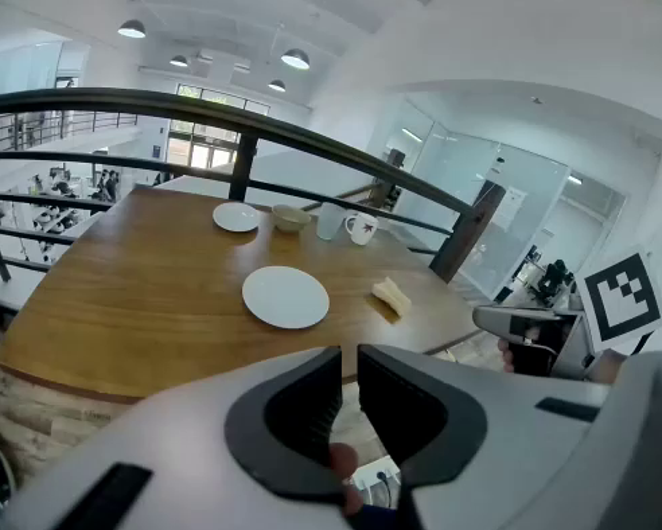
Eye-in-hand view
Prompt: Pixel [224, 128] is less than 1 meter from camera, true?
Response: Yes.

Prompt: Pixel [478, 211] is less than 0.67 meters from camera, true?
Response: No.

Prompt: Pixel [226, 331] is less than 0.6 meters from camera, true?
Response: Yes.

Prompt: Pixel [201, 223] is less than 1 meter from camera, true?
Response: Yes.

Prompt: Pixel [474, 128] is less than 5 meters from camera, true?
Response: Yes.

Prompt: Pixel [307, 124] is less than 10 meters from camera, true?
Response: Yes.

